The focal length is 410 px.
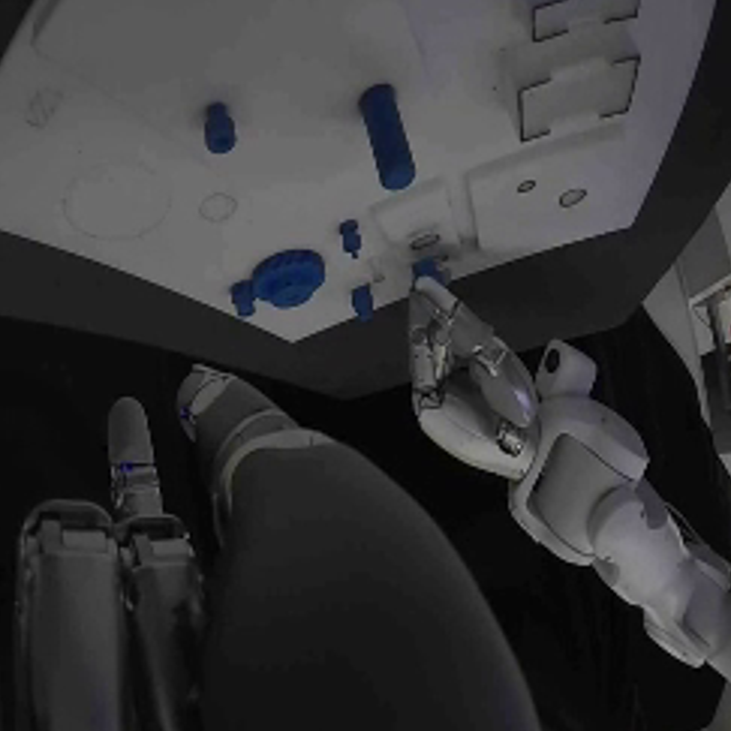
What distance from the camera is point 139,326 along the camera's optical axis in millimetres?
346

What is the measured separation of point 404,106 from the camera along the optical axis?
194 millimetres

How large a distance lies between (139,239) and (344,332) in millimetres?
313

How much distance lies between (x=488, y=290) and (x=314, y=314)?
210 mm

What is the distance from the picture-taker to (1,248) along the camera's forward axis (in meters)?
0.182

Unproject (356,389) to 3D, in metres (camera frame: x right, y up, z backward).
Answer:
(-0.018, -0.039, -0.834)

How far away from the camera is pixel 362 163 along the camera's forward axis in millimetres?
245

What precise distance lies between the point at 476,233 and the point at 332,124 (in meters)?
0.186

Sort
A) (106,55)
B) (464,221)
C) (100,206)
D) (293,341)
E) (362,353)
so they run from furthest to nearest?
(362,353) → (293,341) → (464,221) → (100,206) → (106,55)

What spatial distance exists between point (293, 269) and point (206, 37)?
189 millimetres

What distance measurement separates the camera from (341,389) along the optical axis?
2.638 feet

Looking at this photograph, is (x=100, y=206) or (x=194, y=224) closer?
(x=100, y=206)

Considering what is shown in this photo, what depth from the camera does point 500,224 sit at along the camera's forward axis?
1.108ft

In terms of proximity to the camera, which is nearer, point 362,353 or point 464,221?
point 464,221

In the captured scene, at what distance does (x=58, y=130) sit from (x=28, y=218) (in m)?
0.061

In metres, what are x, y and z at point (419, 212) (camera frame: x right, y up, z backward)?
(0.041, 0.087, -0.295)

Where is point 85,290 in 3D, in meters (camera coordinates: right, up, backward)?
(-0.208, 0.058, -0.262)

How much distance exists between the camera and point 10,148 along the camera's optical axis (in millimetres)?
132

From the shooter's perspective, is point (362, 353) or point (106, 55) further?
point (362, 353)

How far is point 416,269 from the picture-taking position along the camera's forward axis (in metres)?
0.367

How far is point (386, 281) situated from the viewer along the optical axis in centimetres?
40.6

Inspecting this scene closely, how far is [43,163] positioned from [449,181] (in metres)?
0.246

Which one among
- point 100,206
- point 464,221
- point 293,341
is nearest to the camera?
point 100,206
